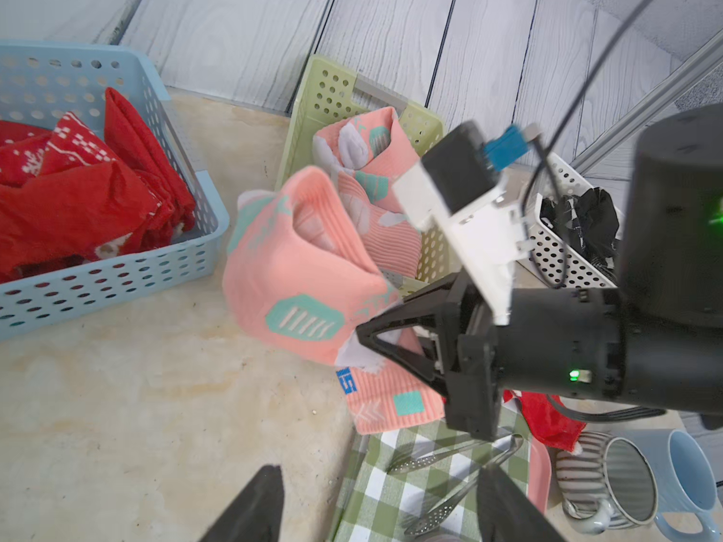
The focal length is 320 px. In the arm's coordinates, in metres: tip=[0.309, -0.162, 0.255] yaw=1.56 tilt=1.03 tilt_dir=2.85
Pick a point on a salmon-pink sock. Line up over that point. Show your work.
Salmon-pink sock: at (299, 267)
Spot straight below the gripper: (260, 476)
Error right in the picture ≈ -0.018 m (measured in the arm's xy plane; from this camera angle, the point appears right of the landing spot)
Error up in the picture ≈ 0.096 m
Picture right, in the arm's axes = (cos(yaw), sin(yaw)) = (cos(1.56), sin(1.56)) = (0.011, 1.000)
Picture up, in the arm's axes = (-sin(yaw), cos(yaw)) = (-1.000, 0.011)
Move = error right × picture right + error up × picture up = -0.018 × (0.011, 1.000) + 0.096 × (-1.000, 0.011) = (-0.096, -0.017) m
New position = tip + move = (0.309, -0.162) + (-0.096, -0.017) = (0.213, -0.179) m
Distance to move = √((-0.096)² + (-0.017)²) = 0.097 m
Already lined up (within 0.02 m)? 0.097 ≥ 0.02, so no
